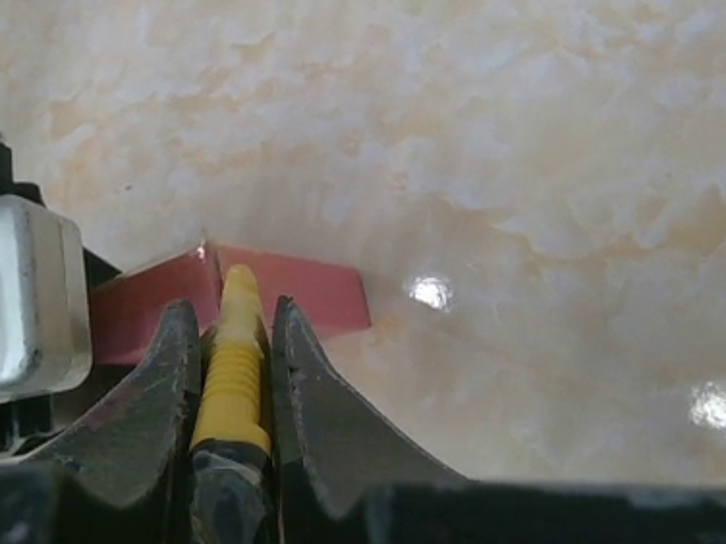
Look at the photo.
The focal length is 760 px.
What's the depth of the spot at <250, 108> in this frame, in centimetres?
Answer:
35
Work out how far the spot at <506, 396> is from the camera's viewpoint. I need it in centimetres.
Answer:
26
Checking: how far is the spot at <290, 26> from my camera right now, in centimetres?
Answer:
35
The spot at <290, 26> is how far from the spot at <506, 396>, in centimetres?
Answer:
20
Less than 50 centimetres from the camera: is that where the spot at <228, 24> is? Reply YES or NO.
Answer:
YES.
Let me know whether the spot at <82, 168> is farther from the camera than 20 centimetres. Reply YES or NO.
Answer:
YES.
